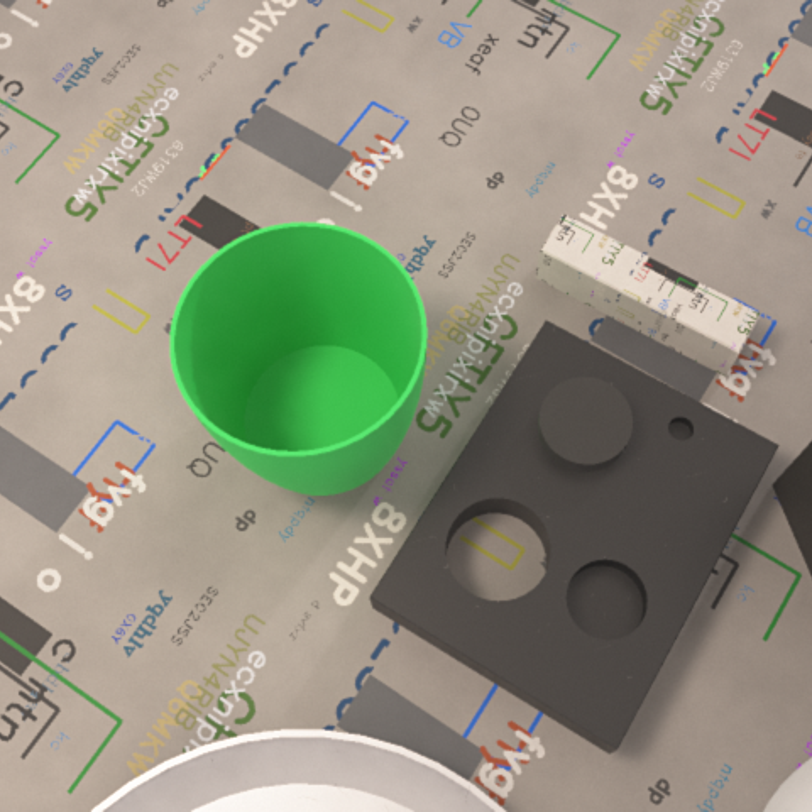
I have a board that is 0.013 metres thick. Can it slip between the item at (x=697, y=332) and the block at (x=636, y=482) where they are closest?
yes
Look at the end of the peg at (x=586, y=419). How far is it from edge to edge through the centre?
around 0.037 metres
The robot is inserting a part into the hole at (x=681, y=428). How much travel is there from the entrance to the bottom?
around 0.006 metres
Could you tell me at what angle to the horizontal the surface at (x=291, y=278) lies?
around 83 degrees
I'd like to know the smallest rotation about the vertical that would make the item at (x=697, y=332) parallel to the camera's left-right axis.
around 32 degrees
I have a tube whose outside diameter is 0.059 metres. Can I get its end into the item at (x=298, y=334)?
yes
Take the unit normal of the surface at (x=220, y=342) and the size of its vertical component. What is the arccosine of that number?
around 82 degrees
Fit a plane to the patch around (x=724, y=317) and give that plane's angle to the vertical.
around 90 degrees
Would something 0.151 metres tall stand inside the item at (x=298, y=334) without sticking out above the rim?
no
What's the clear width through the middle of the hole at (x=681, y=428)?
around 0.010 metres
